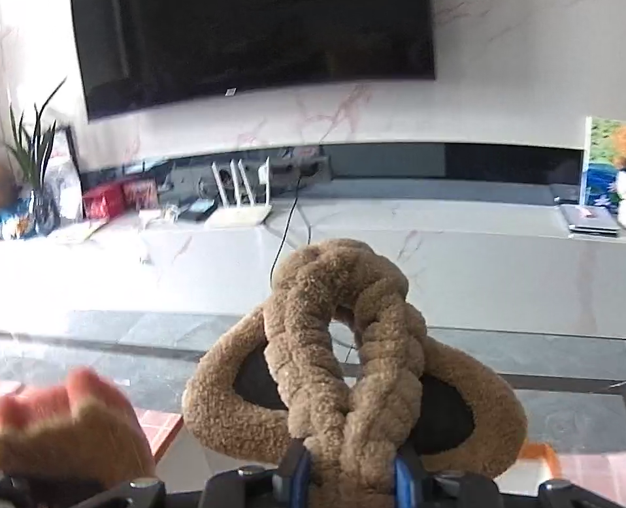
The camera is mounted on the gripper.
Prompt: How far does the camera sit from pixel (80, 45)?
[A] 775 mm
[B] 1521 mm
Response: B

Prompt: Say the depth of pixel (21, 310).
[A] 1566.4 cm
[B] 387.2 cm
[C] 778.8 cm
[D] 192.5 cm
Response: D

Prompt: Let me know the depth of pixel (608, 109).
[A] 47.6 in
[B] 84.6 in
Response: A

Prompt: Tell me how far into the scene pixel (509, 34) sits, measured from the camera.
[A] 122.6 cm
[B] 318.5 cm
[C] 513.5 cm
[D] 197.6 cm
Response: A

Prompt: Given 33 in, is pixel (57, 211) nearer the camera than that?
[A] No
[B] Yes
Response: A

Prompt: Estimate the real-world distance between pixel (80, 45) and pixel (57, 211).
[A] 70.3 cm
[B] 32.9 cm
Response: A

